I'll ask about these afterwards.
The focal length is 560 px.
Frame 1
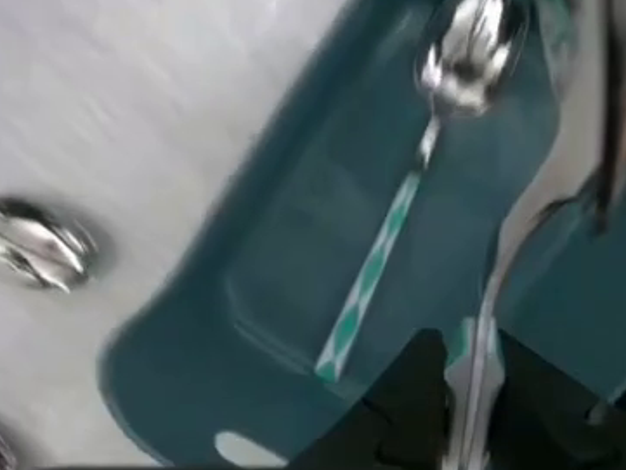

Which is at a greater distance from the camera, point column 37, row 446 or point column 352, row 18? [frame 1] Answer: Point column 37, row 446
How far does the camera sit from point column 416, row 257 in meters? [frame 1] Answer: About 0.24 m
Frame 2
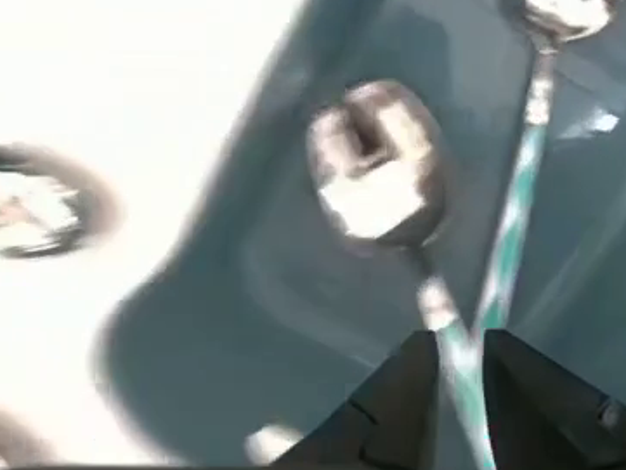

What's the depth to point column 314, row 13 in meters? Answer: About 0.19 m
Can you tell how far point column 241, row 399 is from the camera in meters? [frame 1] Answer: About 0.23 m
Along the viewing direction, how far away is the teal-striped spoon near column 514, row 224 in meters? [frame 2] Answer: About 0.19 m
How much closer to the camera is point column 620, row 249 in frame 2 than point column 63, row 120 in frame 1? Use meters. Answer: 0.06 m
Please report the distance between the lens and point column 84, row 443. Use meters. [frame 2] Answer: About 0.25 m
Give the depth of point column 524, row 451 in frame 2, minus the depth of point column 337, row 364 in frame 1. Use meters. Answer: -0.18 m
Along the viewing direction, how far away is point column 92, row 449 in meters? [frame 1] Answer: About 0.29 m
